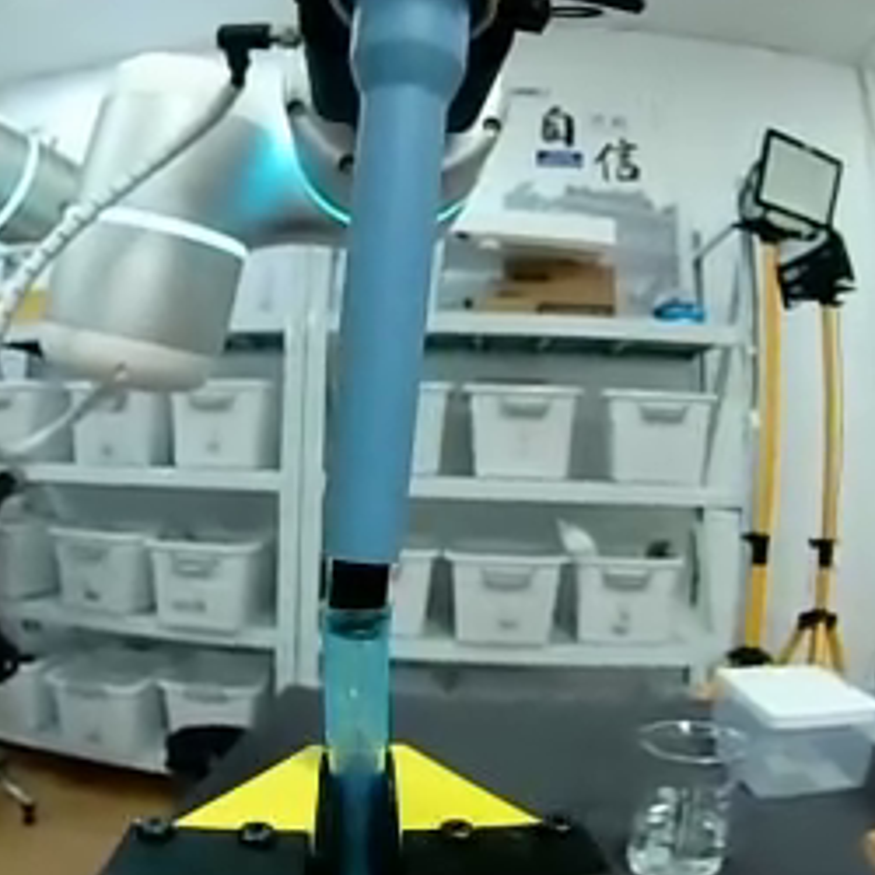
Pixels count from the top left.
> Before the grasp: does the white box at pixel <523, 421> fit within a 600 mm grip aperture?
yep
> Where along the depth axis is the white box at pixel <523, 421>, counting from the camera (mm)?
I'd say 1806 mm.
